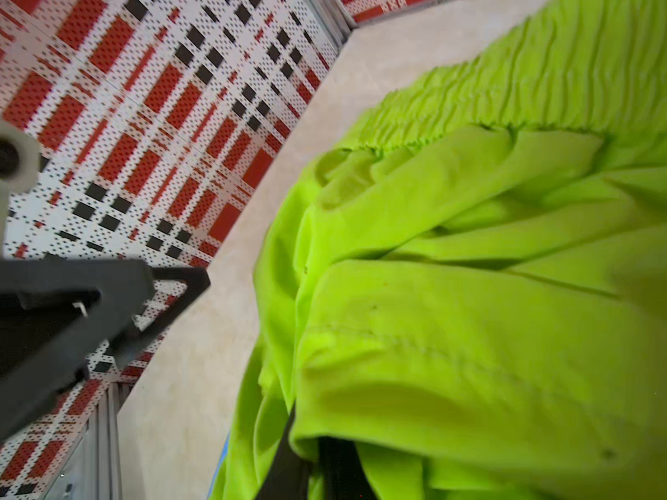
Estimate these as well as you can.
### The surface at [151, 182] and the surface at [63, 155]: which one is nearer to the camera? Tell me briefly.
That's the surface at [63, 155].

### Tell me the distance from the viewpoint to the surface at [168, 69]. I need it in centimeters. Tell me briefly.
Roughly 39.3 centimetres from the viewpoint.

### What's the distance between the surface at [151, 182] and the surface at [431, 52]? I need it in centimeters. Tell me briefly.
Somewhere around 43.2 centimetres.

